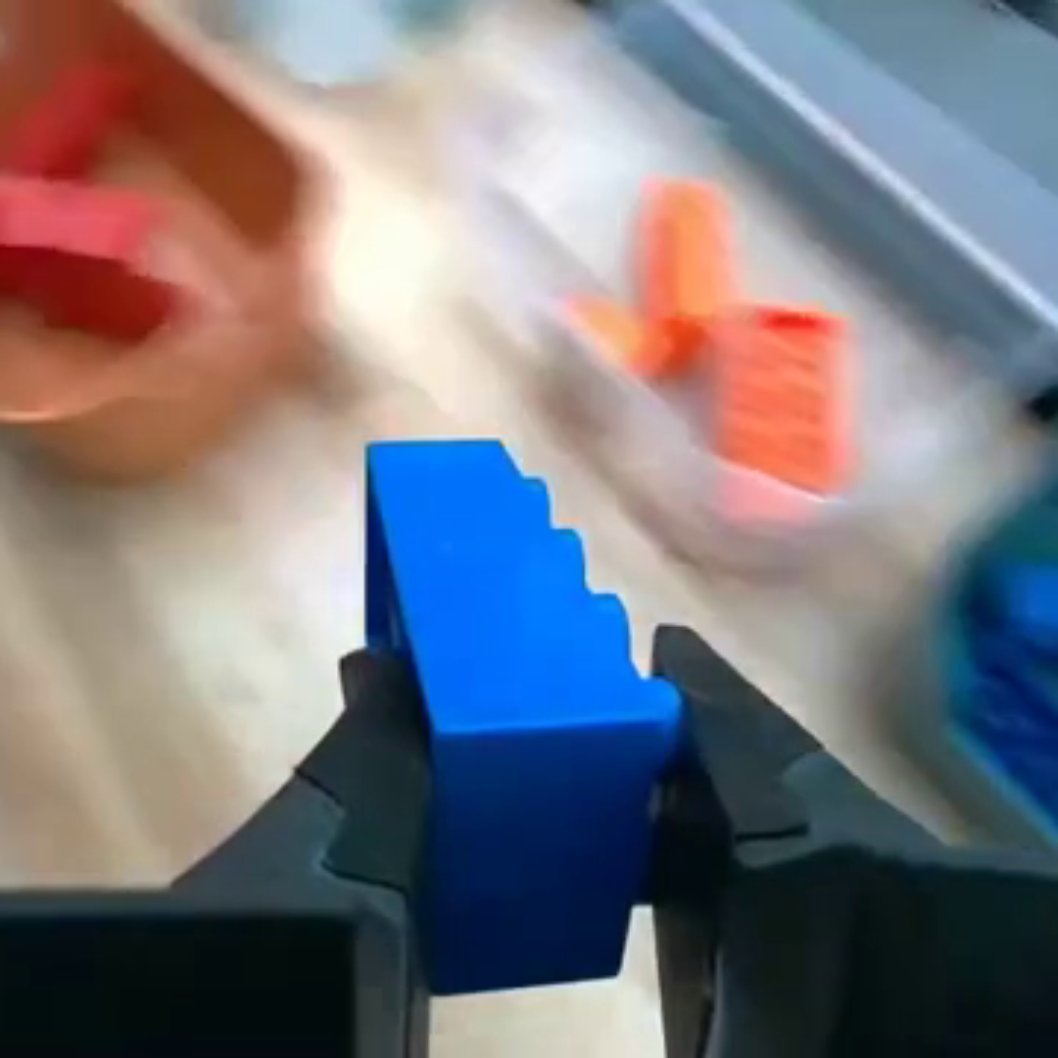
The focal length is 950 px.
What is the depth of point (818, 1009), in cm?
5.1
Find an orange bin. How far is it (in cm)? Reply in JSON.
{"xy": [124, 409], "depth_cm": 31.7}
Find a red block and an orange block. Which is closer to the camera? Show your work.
Red block: pixel (77, 116), depth ≈ 41.8 cm
Orange block: pixel (783, 386), depth ≈ 32.7 cm
Compare the depths: 32.7 < 41.8
Closer: orange block
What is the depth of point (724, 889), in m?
0.062
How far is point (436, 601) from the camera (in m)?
0.093
